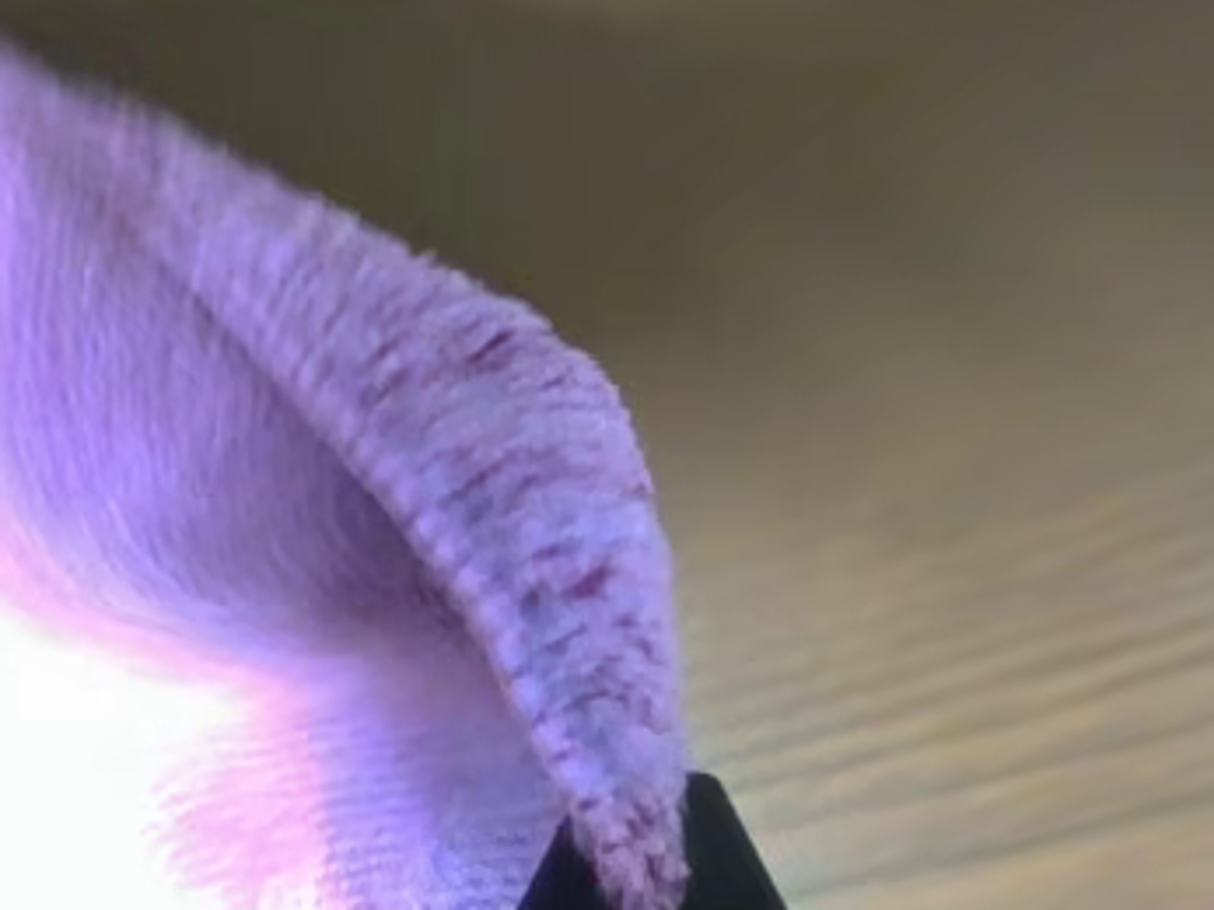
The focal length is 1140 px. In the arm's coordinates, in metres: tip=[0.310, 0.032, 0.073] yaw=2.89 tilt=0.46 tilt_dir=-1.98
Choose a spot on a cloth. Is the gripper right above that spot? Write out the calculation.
Cloth: pixel (103, 586)
Where the gripper would land: (592, 676)
Offset right in the picture ≈ -0.075 m
Offset up in the picture ≈ 0.015 m
Picture right, in the arm's axes = (cos(yaw), sin(yaw)) = (cos(2.89), sin(2.89)) = (-0.969, 0.249)
Picture up, in the arm's axes = (-sin(yaw), cos(yaw)) = (-0.249, -0.969)
Move = offset right · picture right + offset up · picture up = -0.075 · (-0.969, 0.249) + 0.015 · (-0.249, -0.969) = (0.069, -0.033) m
Goal = tip + move = (0.310, 0.032) + (0.069, -0.033) = (0.379, -0.001) m
Length of the move = √(0.069² + (-0.033)²) = 0.076 m
Lined up (within 0.02 m)? 0.076 ≥ 0.02, so no
